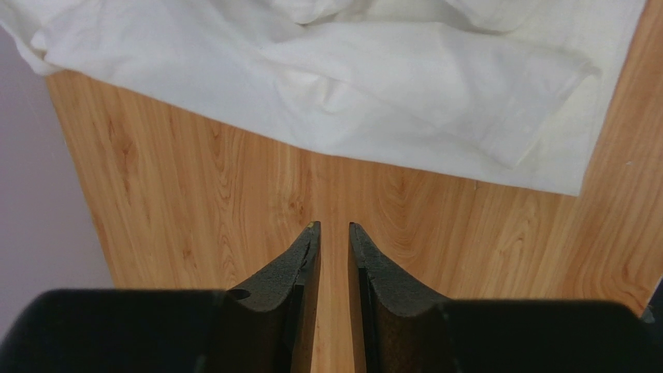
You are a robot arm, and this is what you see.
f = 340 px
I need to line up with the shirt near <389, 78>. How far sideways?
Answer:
38 millimetres to the right to line up with the shirt near <389, 78>.
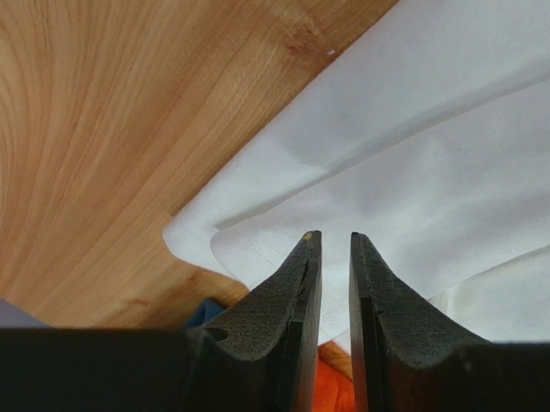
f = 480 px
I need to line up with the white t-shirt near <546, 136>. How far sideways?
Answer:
57 millimetres to the right to line up with the white t-shirt near <546, 136>.
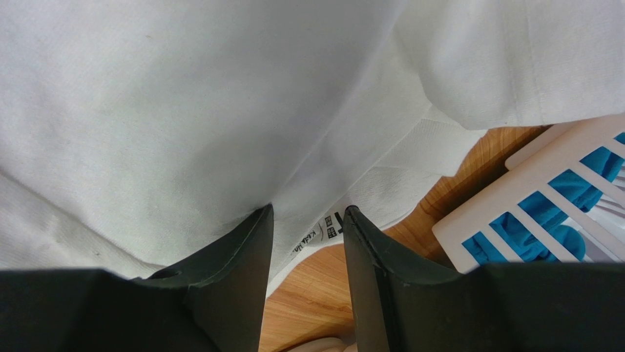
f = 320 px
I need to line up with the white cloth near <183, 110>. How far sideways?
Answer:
39 millimetres to the left to line up with the white cloth near <183, 110>.
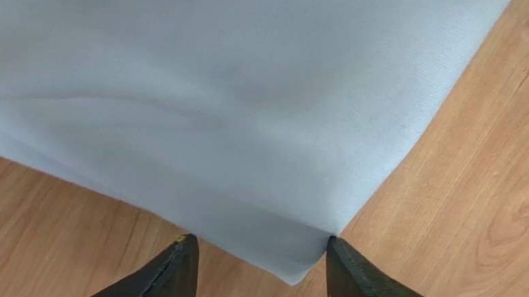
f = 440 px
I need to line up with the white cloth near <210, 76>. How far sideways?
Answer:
14 millimetres to the left to line up with the white cloth near <210, 76>.
